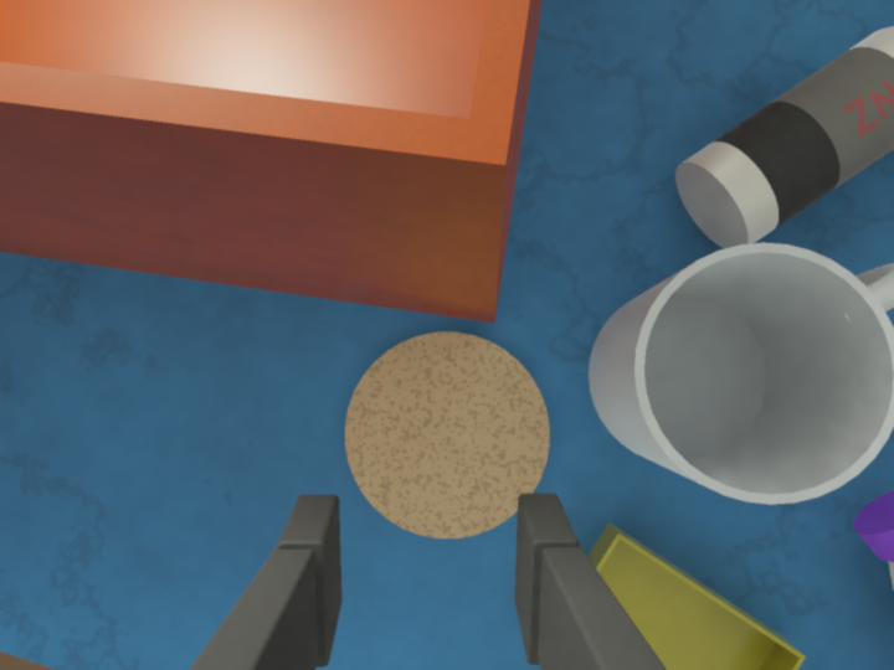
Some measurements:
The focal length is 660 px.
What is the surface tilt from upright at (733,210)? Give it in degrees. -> 1
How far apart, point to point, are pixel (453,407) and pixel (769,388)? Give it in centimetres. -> 14
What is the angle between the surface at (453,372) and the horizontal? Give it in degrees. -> 0
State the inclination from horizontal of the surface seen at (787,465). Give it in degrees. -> 90
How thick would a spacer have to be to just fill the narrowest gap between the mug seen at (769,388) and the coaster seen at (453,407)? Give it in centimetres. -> 2
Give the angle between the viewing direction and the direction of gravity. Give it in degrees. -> 6
